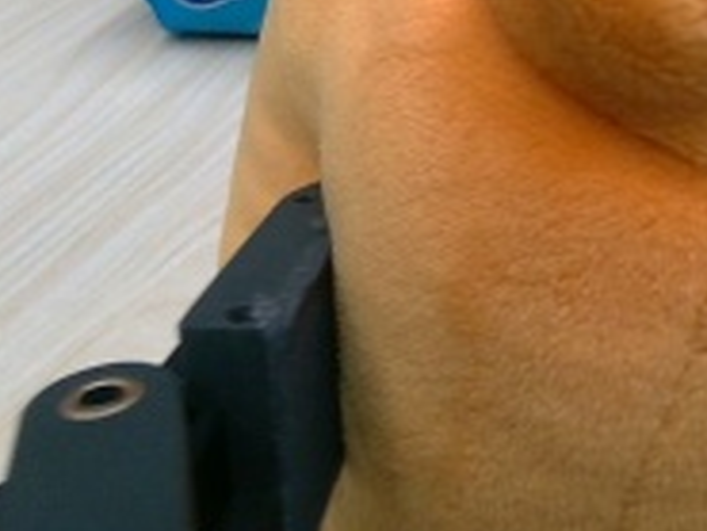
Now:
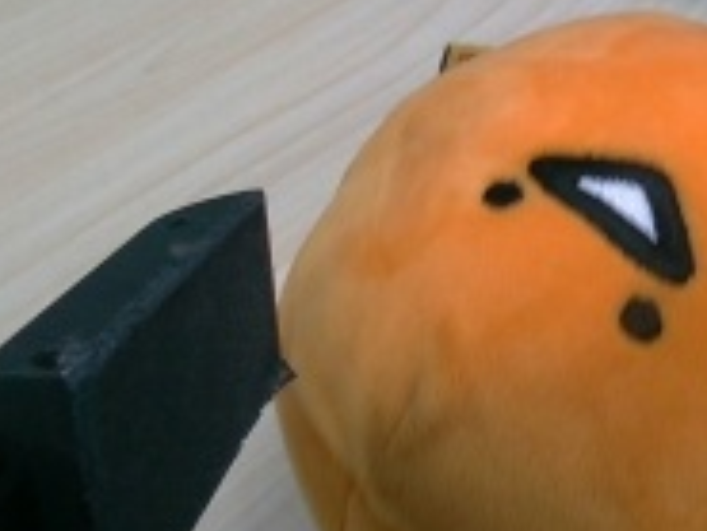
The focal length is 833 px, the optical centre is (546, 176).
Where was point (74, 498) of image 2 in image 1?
on the gripper
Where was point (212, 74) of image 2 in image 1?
out of view
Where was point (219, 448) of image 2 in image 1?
on the gripper
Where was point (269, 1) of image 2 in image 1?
out of view
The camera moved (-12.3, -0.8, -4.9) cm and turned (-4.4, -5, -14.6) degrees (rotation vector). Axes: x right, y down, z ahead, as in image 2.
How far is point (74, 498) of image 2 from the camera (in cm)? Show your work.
Match in image 1: it moves with the camera, so can't triangulate
Depth by eye: about 6.0 cm
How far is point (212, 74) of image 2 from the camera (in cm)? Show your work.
Match in image 1: out of view, so can't triangulate
Depth by eye: about 29.2 cm
